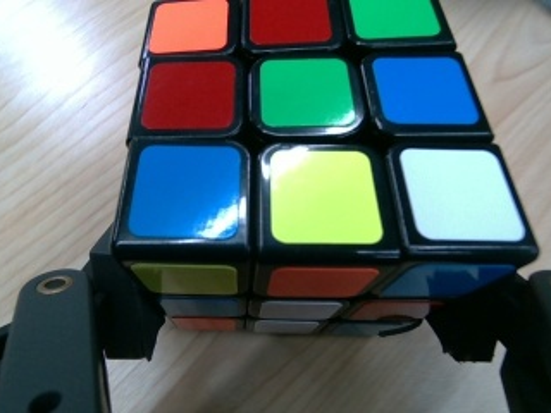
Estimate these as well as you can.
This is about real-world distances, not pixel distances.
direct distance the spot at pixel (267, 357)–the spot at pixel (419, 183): 65 millimeters
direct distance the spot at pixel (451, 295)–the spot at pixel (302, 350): 47 millimeters
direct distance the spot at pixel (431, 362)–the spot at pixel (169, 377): 68 millimeters
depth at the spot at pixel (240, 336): 100 millimeters
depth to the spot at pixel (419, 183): 54 millimeters
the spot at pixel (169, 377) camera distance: 94 millimeters
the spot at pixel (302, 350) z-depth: 99 millimeters
